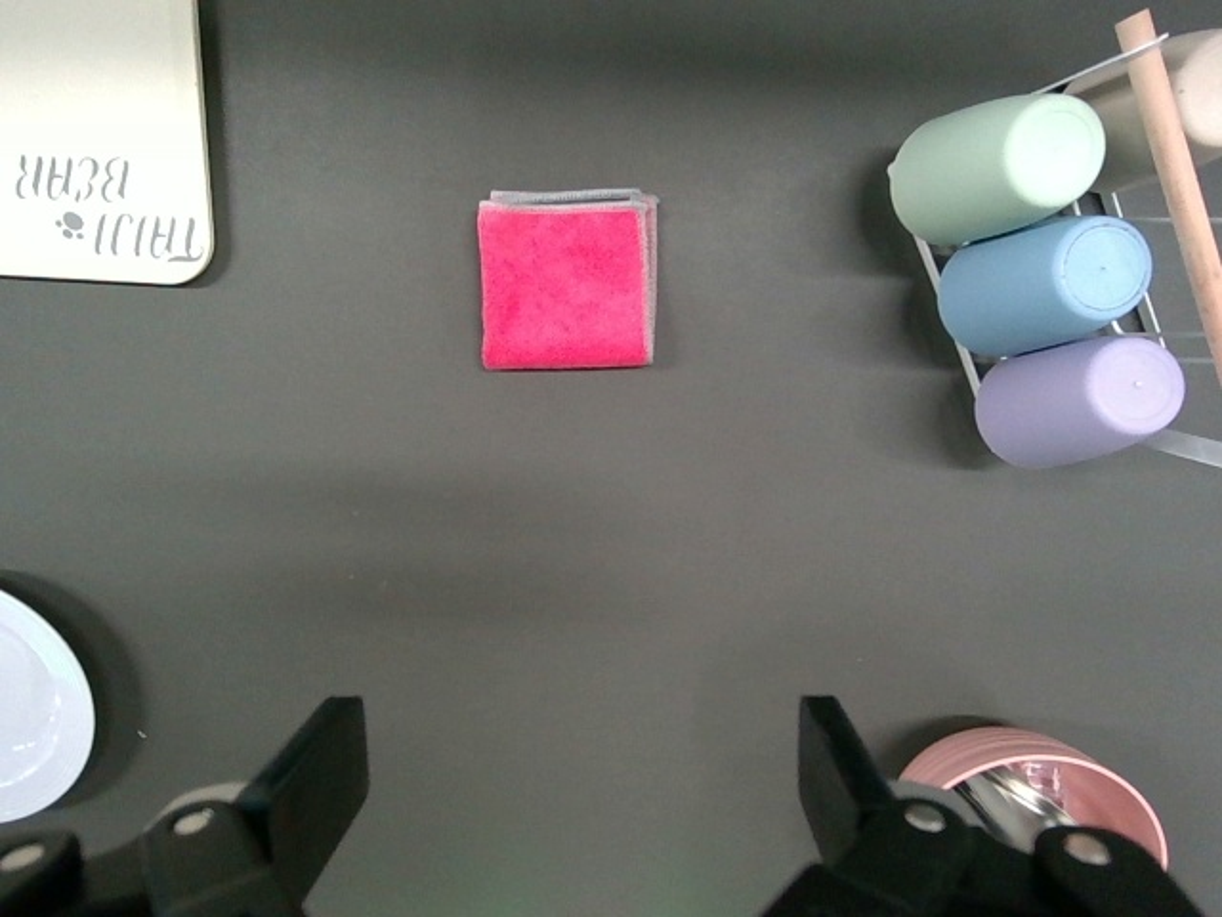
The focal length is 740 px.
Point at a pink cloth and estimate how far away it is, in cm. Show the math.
Position in the image: (566, 256)
Opposite edges: (566, 193), (570, 367)
Apparent size = sqrt((570 - 566)**2 + (367 - 193)**2) = 174 px
True size ~ 11.8 cm
Distance = focal length * true size / apparent size = 740 * 11.8 / 174 = 50.2 cm
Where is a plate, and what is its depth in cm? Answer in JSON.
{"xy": [48, 725], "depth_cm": 60.0}
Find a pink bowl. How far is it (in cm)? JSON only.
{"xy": [1100, 801], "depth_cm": 52.8}
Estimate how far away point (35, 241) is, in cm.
53.2
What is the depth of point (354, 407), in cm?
55.4
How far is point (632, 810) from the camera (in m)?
0.622
